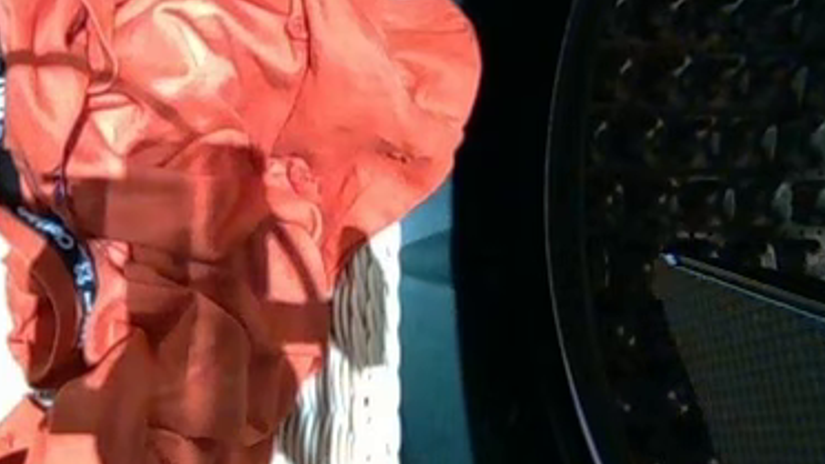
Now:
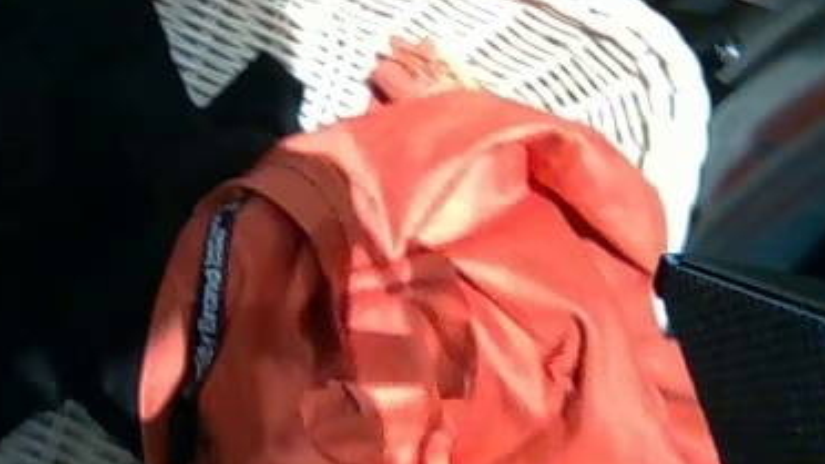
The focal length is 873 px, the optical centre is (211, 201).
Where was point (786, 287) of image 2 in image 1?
on the gripper
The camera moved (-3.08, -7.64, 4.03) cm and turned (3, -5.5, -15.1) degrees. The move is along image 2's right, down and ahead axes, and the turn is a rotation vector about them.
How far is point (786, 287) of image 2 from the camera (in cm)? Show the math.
In image 1: it moves with the camera, so can't triangulate
Estimated depth: about 8.5 cm
